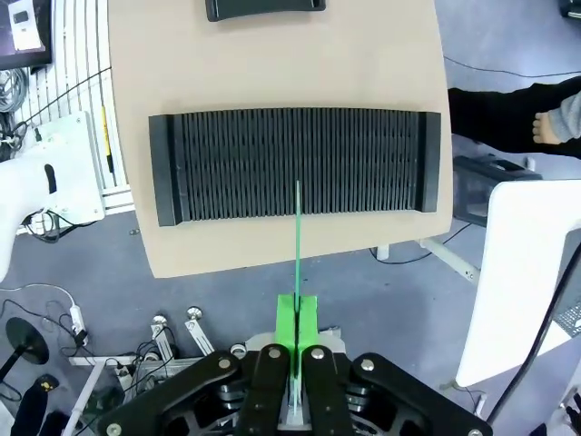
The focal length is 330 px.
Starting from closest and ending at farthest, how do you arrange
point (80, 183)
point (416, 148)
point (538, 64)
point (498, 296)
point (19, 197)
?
point (19, 197) → point (416, 148) → point (80, 183) → point (498, 296) → point (538, 64)

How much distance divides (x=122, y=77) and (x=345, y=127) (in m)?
0.393

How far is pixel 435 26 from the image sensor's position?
19.35 inches

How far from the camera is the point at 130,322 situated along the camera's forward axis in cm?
158.0

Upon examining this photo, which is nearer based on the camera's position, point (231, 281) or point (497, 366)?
point (497, 366)

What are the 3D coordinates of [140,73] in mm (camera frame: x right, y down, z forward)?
(-255, -259, 464)

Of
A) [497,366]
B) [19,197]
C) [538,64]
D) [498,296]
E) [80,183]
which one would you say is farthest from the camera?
[538,64]

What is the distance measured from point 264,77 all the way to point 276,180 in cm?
17.4

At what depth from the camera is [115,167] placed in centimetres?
62.9

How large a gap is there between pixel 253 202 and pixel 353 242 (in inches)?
7.99

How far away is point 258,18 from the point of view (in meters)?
0.463

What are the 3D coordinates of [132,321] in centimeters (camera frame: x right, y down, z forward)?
(-86.6, 51.7, 157.7)

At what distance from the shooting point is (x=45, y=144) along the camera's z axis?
1.823 ft

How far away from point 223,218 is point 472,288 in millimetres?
1771

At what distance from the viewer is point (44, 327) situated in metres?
1.530

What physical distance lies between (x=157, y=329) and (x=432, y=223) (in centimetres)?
147.7

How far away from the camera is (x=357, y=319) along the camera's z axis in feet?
5.629

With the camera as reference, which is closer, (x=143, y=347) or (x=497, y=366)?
(x=497, y=366)

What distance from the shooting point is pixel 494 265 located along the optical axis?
0.673 metres

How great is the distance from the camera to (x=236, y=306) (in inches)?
63.52

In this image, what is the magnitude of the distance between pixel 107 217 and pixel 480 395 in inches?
116.43

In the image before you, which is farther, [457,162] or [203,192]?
[457,162]

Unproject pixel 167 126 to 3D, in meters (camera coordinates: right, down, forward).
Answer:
(-0.191, -0.154, 0.460)
